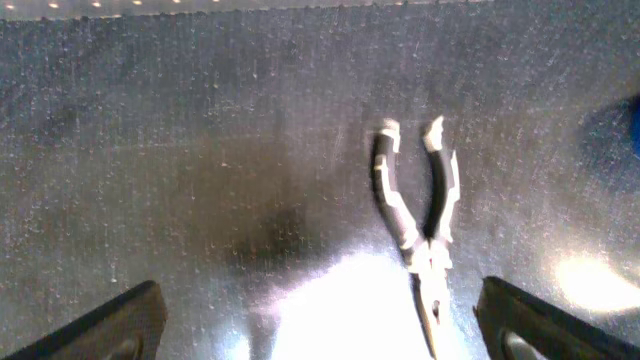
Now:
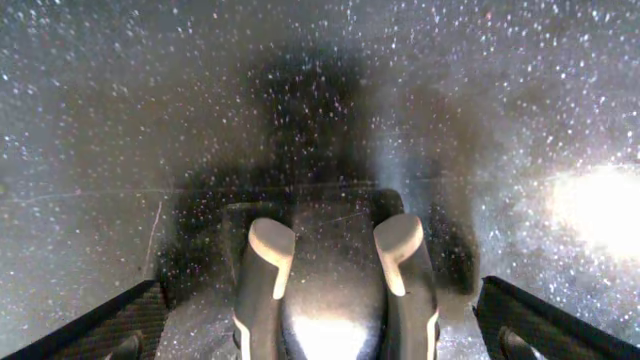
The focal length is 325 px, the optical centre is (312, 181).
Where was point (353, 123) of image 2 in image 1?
[408, 101]
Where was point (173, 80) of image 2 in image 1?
[348, 89]
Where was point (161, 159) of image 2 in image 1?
[343, 116]
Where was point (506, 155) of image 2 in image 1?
[463, 110]
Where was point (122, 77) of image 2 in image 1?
[331, 89]
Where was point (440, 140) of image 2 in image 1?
[439, 106]
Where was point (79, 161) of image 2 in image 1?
[314, 117]
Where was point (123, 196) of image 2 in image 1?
[329, 130]
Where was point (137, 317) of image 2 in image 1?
on the gripper
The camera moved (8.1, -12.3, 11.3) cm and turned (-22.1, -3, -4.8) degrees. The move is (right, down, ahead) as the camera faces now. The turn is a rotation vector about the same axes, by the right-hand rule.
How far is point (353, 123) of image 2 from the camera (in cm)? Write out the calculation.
Same point in image 1: (408, 101)
Lens distortion: small
With the camera's turn undone = (408, 101) rotated by (22.1, 3, 4.8) degrees = (462, -46)
Disparity in y = -46 - 123 = -169 px
Pixels from centre = -46 - 181 = -227 px
Depth = (focal length · move down - pixels from centre · move ahead) / disparity = (325 · (-12.3) - (-227) · 11.3) / (-169) = (-3997.5 - (-2565.1)) / (-169) = -1432.4 / (-169) = 8.5 cm
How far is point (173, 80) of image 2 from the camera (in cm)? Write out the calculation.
Same point in image 1: (348, 89)
Lens distortion: small
With the camera's turn undone = (348, 89) rotated by (22.1, 3, 4.8) degrees = (391, -68)
Disparity in x = 391 - 173 = 218 px
Pixels from centre = 391 - 312 = 79 px
Depth = (focal length · move right - pixels from centre · move ahead) / disparity = (325 · 8.1 - 79 · 11.3) / 218 = (2632.5 - 892.7) / 218 = 1739.8 / 218 = 8.0 cm
